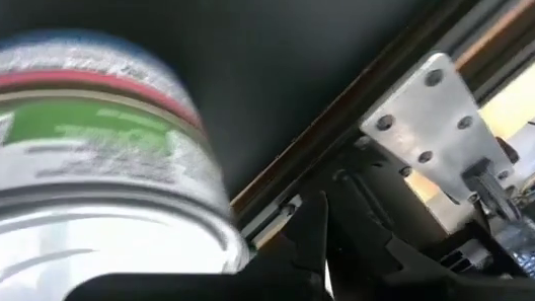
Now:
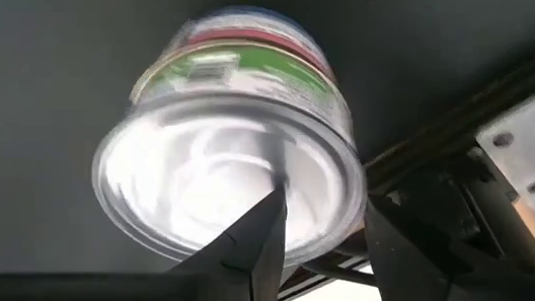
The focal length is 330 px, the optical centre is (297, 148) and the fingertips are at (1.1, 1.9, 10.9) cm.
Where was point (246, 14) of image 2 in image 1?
[40, 45]
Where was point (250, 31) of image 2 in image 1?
[37, 74]
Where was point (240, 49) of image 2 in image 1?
[17, 106]
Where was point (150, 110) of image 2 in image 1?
out of view
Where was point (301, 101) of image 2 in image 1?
[114, 168]
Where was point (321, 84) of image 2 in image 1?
[155, 124]
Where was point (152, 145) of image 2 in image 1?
out of view
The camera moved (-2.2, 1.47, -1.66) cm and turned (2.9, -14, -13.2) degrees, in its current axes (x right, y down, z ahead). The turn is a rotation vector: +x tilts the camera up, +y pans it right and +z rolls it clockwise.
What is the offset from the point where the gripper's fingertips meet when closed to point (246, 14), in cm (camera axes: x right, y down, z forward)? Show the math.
Match in image 1: (40, 45)
Lens distortion: small
Corrected for the turn = (40, 45) rotated by (-2.9, 14, 13.2) degrees = (176, 36)
Parallax in x = 176 - 246 = -70 px
Pixels from centre = 176 - 297 = -121 px
Depth = (focal length * move right - pixels from centre * move ahead) / parallax = (330 * (-2.2) - (-121) * (-1.66)) / (-70) = (-726 - 200.86) / (-70) = -926.86 / (-70) = 13.2 cm
Right of the camera = (x - centre x) * depth / focal length = (246 - 297) * 13.2 / 330 = -2.0 cm
Down from the camera = (y - centre y) * depth / focal length = (14 - 148) * 13.2 / 330 = -5.4 cm
Offset = (right, down, depth) - fingertips = (-2.0, -5.4, 13.2) - (1.1, 1.9, 10.9) = (-3.1, -7.3, 2.3) cm
Between the fingers? no
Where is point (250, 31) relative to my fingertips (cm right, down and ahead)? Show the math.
Match in image 1: (37, 74)
Lens distortion: small
Corrected for the turn = (37, 74) rotated by (-2.9, 14, 13.2) degrees = (168, 59)
Parallax in x = 168 - 250 = -82 px
Pixels from centre = 168 - 297 = -129 px
Depth = (focal length * move right - pixels from centre * move ahead) / parallax = (330 * (-2.2) - (-129) * (-1.66)) / (-82) = (-726 - 214.14) / (-82) = -940.14 / (-82) = 11.5 cm
Right of the camera = (x - centre x) * depth / focal length = (250 - 297) * 11.5 / 330 = -1.6 cm
Down from the camera = (y - centre y) * depth / focal length = (31 - 148) * 11.5 / 330 = -4.1 cm
Offset = (right, down, depth) - fingertips = (-1.6, -4.1, 11.5) - (1.1, 1.9, 10.9) = (-2.7, -6.0, 0.6) cm
Between the fingers? no
